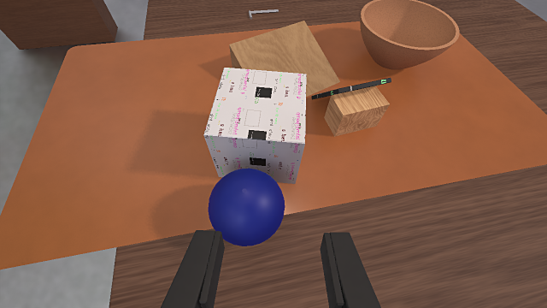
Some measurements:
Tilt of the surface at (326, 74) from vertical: 68°
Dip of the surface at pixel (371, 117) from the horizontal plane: 90°
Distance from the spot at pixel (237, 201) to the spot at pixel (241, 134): 5.5cm
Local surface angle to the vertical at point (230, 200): 67°
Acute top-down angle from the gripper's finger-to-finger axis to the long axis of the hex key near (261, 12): 11°
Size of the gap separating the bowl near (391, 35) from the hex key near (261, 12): 16.3cm
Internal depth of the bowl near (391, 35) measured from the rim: 5.6cm
